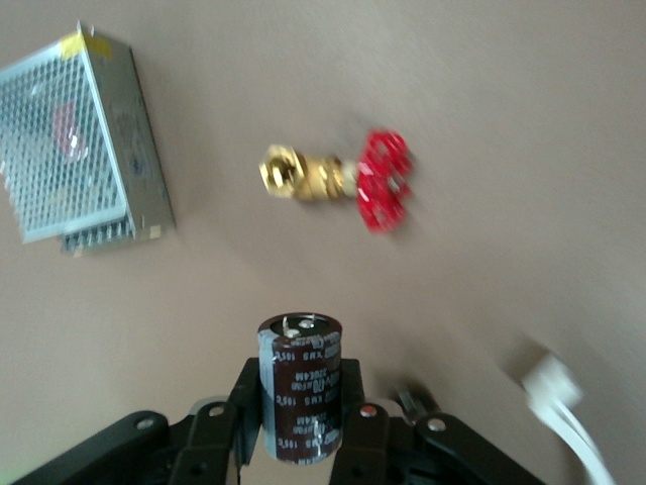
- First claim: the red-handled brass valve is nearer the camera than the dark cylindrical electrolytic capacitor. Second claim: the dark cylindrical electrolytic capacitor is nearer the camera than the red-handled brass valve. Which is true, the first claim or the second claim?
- the second claim
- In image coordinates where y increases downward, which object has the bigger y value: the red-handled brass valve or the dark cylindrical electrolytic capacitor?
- the dark cylindrical electrolytic capacitor
